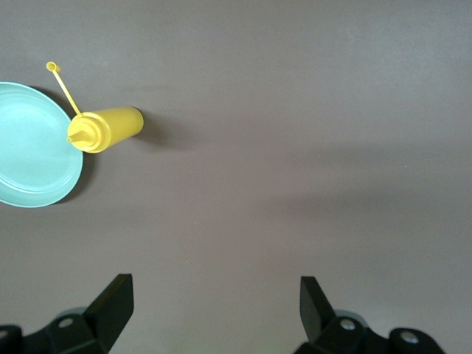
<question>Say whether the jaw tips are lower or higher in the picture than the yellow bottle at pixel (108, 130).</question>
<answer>lower</answer>
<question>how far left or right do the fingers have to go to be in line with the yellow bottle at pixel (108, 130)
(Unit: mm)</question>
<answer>left 140 mm</answer>
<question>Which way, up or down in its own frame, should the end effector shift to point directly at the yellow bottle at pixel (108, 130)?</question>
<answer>up</answer>
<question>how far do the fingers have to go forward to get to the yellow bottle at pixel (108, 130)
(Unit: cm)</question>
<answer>approximately 18.4 cm</answer>
